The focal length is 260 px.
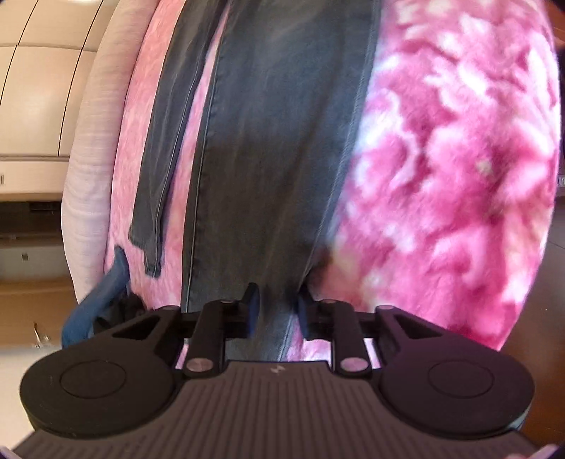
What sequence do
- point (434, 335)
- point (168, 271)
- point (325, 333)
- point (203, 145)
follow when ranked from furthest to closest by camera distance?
point (168, 271) > point (203, 145) > point (325, 333) > point (434, 335)

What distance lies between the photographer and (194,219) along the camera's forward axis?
239mm

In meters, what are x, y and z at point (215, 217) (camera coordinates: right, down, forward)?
(-0.055, -0.014, 0.214)

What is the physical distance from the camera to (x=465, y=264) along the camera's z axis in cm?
9.3

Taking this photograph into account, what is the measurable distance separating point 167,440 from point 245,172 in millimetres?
172

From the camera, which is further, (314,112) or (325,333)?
(314,112)

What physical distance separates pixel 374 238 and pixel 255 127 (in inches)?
4.48

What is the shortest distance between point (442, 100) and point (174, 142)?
0.295 meters

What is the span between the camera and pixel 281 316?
158 millimetres

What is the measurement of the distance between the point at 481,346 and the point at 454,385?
2.1 centimetres

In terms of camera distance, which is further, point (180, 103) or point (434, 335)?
point (180, 103)

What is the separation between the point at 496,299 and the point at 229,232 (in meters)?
0.179

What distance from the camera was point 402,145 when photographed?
112 mm

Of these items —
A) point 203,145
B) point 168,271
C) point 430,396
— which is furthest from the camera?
point 168,271

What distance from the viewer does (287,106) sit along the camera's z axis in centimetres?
15.6

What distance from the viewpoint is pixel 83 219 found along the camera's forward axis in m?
0.618

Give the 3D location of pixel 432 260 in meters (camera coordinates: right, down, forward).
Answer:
(0.068, 0.012, 0.105)

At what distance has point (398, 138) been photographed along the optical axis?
0.113 m

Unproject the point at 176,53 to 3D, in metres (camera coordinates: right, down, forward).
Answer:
(-0.168, -0.286, 0.319)

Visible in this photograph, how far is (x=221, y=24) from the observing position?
24.1 cm

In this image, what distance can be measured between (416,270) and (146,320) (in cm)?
11.7

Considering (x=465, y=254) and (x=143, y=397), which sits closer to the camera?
(x=143, y=397)

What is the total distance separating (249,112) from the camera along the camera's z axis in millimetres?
182
